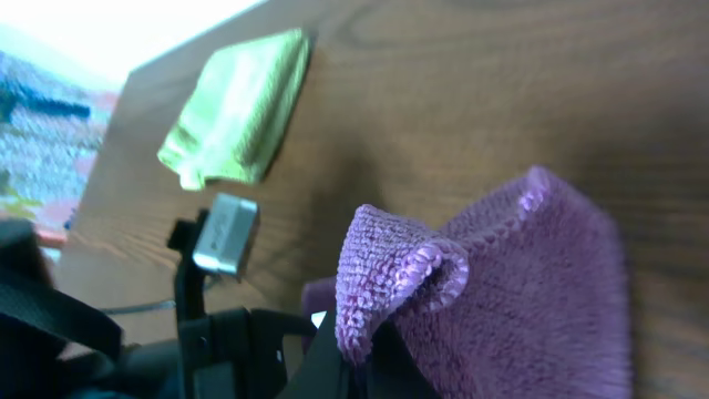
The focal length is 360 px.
Question: Work out how long the green cloth is. Give it in centimetres.
Answer: Approximately 18.4 cm.

Question: depth of the green cloth
Give it in centimetres.
Answer: It's about 33.6 cm away.

